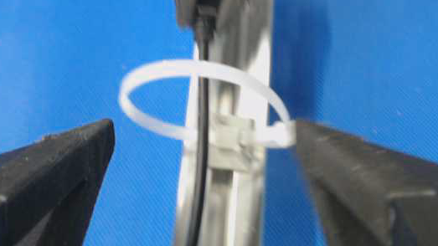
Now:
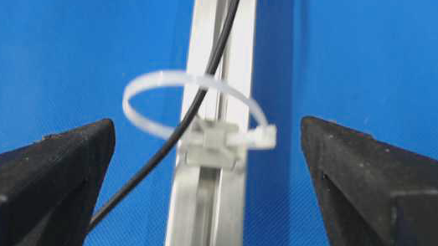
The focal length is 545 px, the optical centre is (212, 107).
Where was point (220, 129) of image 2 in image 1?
[234, 125]
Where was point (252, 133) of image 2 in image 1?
[271, 130]
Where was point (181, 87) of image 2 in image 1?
[187, 78]
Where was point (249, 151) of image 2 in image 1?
[268, 150]
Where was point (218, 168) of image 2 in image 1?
[231, 170]
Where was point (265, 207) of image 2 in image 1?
[285, 212]
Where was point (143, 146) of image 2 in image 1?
[148, 144]
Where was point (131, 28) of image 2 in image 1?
[135, 14]
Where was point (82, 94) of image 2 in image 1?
[80, 88]
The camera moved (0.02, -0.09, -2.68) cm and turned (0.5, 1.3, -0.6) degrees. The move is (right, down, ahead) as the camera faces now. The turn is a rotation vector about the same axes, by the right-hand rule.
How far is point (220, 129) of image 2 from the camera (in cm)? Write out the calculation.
In image 1: (234, 125)
Lens distortion: small
Corrected for the turn = (234, 125) rotated by (-0.5, -1.3, 0.6) degrees = (221, 130)
Shift in x = 221 - 220 = 1 px, too small to triangulate
Estimated depth ~ 21.3 cm
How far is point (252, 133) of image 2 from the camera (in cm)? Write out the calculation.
In image 1: (271, 130)
Lens distortion: small
Corrected for the turn = (271, 130) rotated by (-0.5, -1.3, 0.6) degrees = (258, 135)
Shift in x = 258 - 252 = 6 px, too small to triangulate
Estimated depth ~ 20.7 cm
